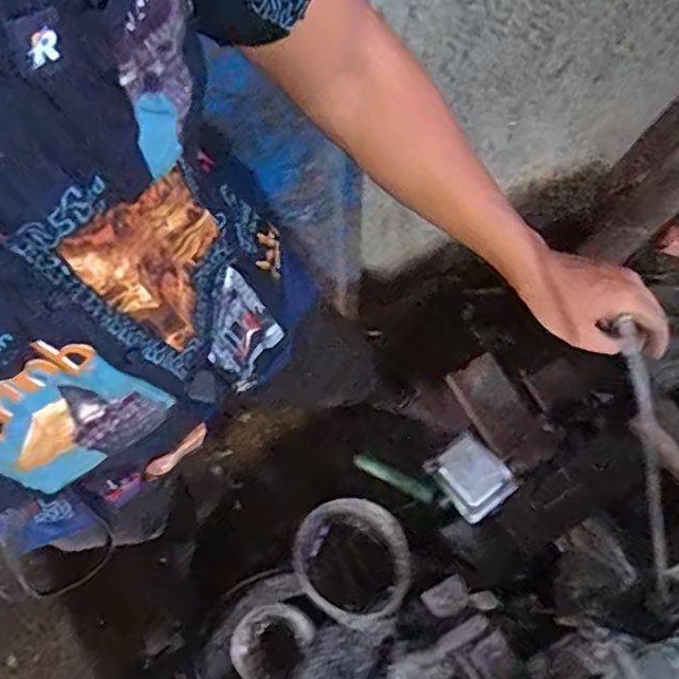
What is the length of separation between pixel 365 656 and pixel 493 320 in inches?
38.89

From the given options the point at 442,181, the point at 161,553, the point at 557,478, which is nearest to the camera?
the point at 442,181

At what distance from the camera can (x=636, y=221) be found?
56.09 inches

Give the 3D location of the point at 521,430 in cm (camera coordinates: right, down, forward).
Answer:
(34.7, 17.4, 120.1)

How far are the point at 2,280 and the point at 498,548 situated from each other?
61.7 cm

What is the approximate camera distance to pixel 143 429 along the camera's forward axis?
438mm

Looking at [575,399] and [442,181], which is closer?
[442,181]

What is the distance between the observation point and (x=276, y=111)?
2.555 ft

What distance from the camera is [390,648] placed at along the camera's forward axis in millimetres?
608

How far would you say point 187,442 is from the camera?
0.558 m

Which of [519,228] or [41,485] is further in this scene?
[519,228]

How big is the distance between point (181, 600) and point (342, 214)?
0.846 metres

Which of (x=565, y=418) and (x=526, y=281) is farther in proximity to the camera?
(x=565, y=418)

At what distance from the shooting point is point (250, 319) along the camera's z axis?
0.555m

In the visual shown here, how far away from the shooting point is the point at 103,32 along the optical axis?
0.224 metres

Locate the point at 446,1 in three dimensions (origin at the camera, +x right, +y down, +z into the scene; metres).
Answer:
(0.139, -0.437, 0.814)

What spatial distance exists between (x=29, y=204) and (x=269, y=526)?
1.189 metres

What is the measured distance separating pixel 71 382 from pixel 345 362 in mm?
1065

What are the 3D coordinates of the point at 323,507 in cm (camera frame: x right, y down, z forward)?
(-1.8, 18.8, 71.0)

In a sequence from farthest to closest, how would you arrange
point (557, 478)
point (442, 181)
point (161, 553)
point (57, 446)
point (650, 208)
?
1. point (650, 208)
2. point (161, 553)
3. point (557, 478)
4. point (442, 181)
5. point (57, 446)

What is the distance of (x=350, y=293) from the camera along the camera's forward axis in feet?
4.467

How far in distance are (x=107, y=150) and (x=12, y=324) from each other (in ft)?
0.301
